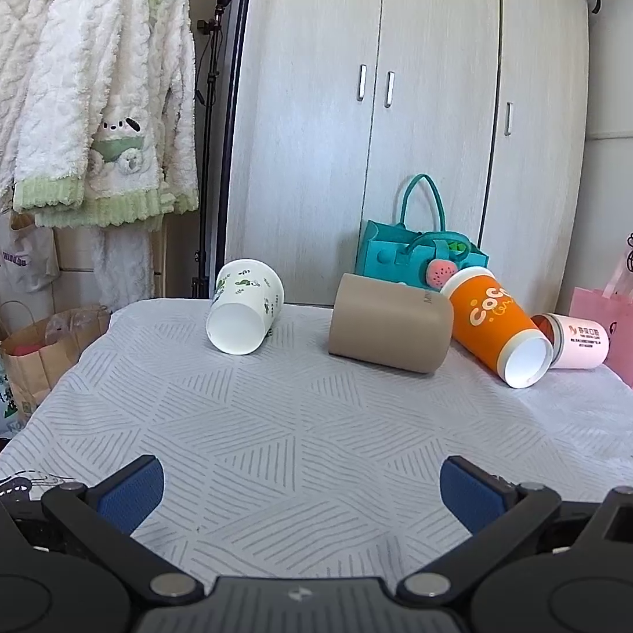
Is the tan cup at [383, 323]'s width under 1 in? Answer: No.
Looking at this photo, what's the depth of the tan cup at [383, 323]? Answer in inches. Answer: 14
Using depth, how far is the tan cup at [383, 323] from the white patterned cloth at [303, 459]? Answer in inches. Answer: 6
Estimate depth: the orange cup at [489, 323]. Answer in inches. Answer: 16
